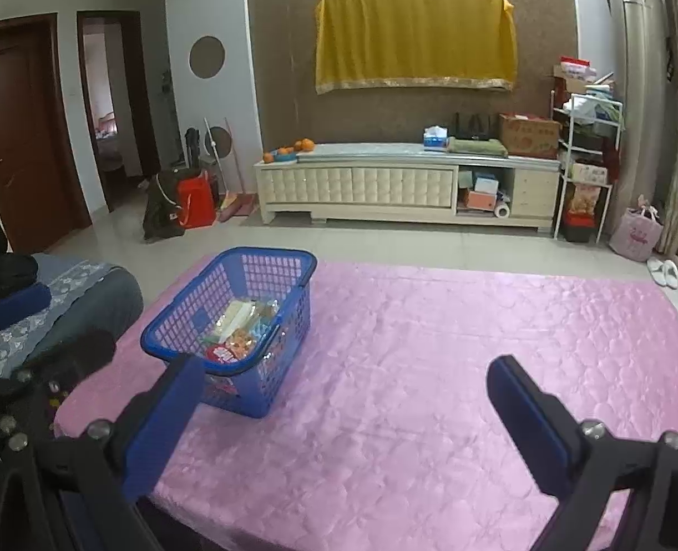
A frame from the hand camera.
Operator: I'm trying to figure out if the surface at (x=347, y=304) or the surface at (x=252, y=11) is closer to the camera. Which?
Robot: I'd say the surface at (x=347, y=304).
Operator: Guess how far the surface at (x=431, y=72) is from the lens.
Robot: Estimated at 1.60 meters.
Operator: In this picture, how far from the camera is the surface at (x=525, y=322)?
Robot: Somewhere near 0.54 meters.
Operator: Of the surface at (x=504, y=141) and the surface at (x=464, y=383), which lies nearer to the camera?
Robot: The surface at (x=464, y=383) is closer to the camera.
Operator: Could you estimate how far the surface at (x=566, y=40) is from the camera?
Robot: It's about 1.29 meters away.
